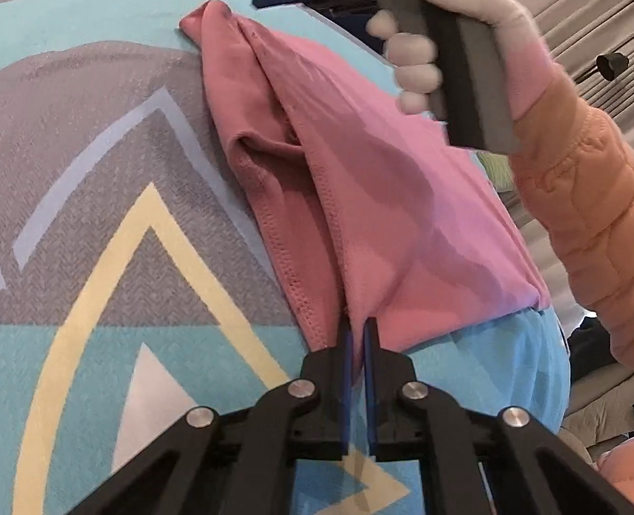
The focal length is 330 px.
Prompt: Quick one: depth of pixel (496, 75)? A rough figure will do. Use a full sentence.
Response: The z-distance from the camera to pixel (496, 75) is 5 in.

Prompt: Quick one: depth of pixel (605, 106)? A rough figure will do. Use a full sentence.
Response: The z-distance from the camera to pixel (605, 106) is 36 in.

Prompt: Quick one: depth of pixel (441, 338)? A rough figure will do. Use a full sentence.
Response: The z-distance from the camera to pixel (441, 338) is 7 in.

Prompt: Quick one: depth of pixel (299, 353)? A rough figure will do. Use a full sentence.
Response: The z-distance from the camera to pixel (299, 353) is 5 in.

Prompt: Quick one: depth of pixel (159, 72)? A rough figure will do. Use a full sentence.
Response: The z-distance from the camera to pixel (159, 72) is 6 in.

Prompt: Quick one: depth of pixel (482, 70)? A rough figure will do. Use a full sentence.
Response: The z-distance from the camera to pixel (482, 70) is 5 in.

